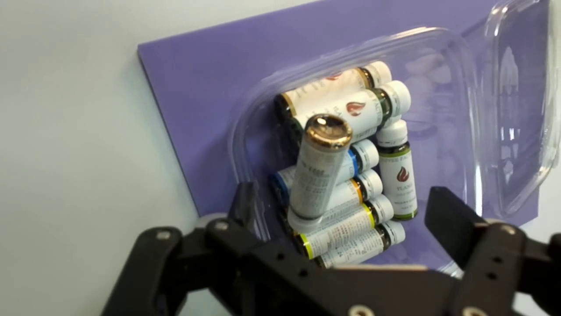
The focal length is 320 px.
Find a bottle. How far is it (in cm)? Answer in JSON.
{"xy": [394, 148], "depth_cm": 23.4}
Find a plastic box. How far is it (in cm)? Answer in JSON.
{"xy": [464, 117], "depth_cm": 27.2}
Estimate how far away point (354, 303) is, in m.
0.072
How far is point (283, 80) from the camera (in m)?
0.210
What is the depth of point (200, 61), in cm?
19.1
